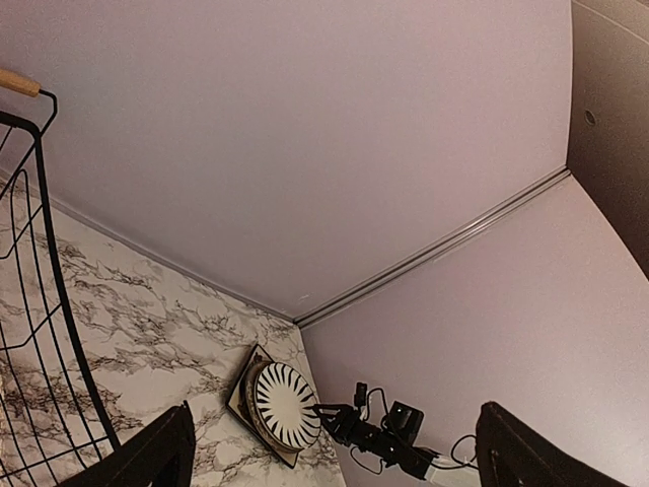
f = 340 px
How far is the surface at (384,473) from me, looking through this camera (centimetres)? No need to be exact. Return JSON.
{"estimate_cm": 73}
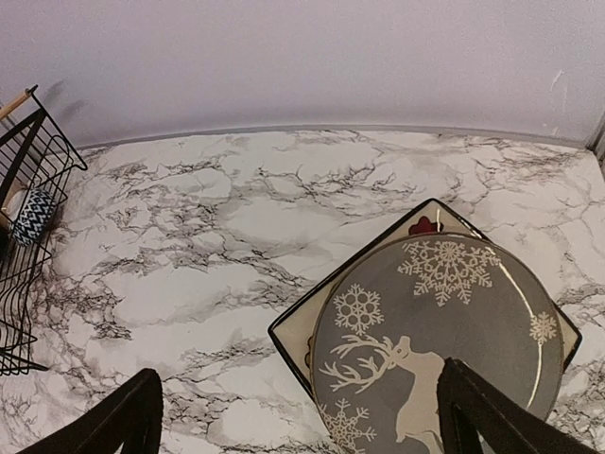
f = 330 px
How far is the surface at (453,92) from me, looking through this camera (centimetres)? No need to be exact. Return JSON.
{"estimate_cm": 35}
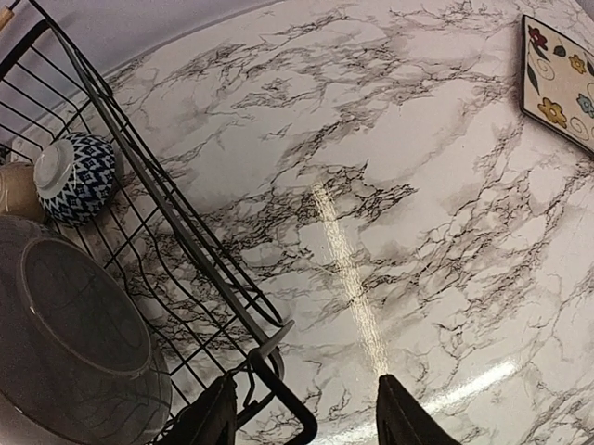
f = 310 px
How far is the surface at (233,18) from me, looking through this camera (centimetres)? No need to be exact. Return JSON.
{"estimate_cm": 36}
